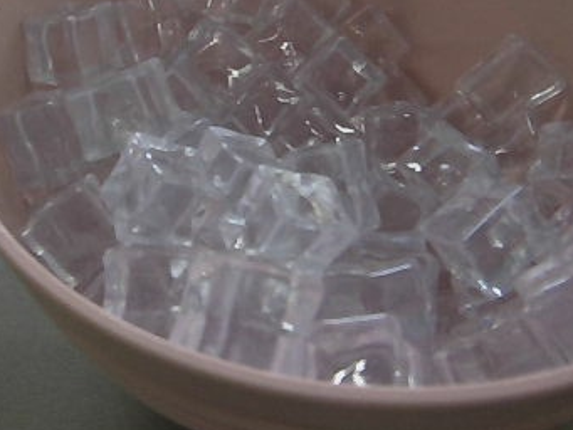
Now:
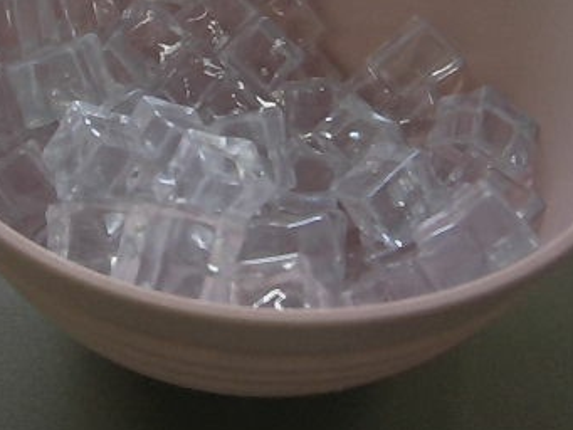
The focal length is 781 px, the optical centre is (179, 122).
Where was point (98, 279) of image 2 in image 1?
[157, 344]
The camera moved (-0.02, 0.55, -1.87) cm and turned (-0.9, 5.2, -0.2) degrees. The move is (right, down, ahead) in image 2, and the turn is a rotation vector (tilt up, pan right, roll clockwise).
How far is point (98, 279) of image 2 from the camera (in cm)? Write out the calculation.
Match in image 1: (157, 344)
Lens distortion: small
With the camera's turn undone = (157, 344) rotated by (0.9, -5.2, 0.2) degrees = (85, 332)
Parallax in y = 332 - 279 = 53 px
Pixels from centre = 332 - 122 = 210 px
Depth = (focal length · move down - pixels from centre · move ahead) / parallax = (781 · 0.55 - 210 · (-1.87)) / 53 = (429.55 - (-392.7)) / 53 = 822.25 / 53 = 15.5 cm
